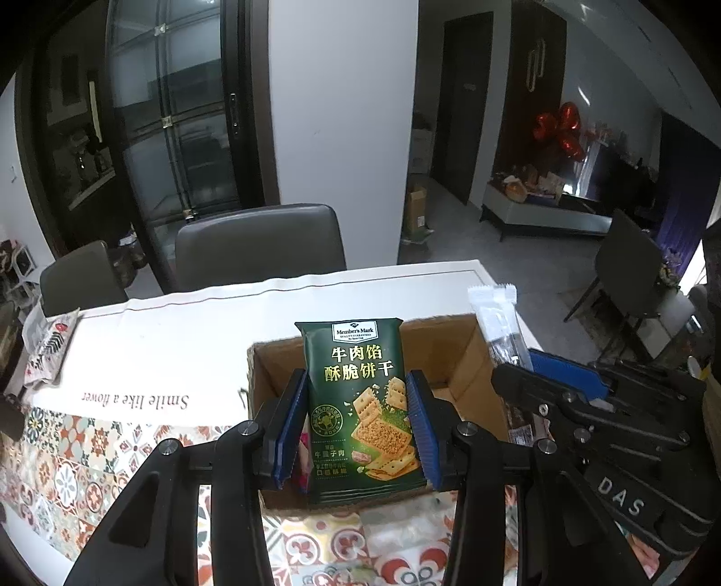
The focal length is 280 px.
Along the viewing direction, how far away is the stick at pixel (500, 334)?
around 13.8 cm

If you stretched a string from the stick at pixel (500, 334) straight to the white cloth at pixel (180, 334), how long would it be?
around 49.3 cm

i need the depth for the white cloth at pixel (180, 334)
around 42.6 cm

Find which of the dark green cracker packet at pixel (360, 406) and pixel (208, 128) lies farther from the camera.
pixel (208, 128)

Depth of pixel (551, 158) from the viewer?
around 174.6 cm

depth of the open cardboard box at pixel (468, 365)
around 30.1 cm

